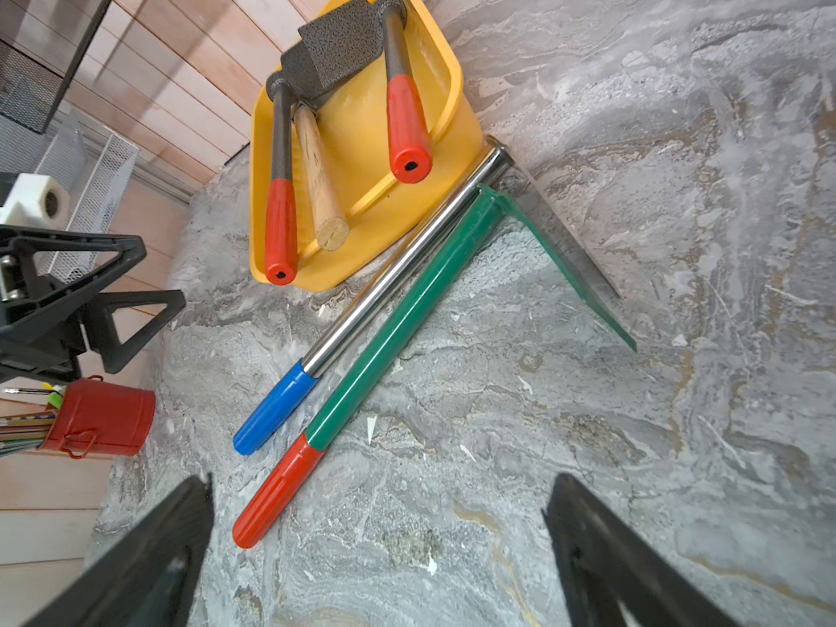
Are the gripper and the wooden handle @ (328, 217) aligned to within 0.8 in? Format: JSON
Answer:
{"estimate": false}
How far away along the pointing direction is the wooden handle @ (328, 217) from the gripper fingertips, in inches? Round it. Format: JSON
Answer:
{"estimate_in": 8}
